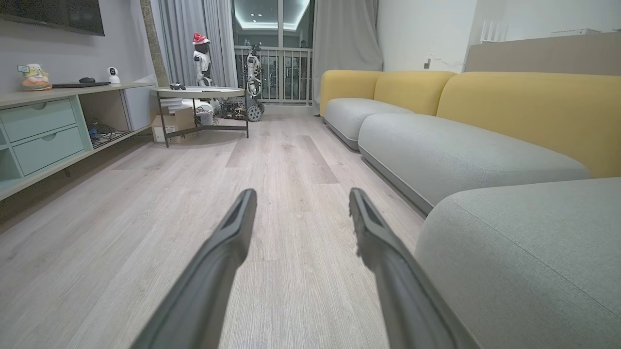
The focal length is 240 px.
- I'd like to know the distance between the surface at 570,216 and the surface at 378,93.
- Around 2.52 m, point to point.
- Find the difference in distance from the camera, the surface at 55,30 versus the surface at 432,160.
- 0.42 m more distance.
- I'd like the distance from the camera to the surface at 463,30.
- It's roughly 1.93 m from the lens.
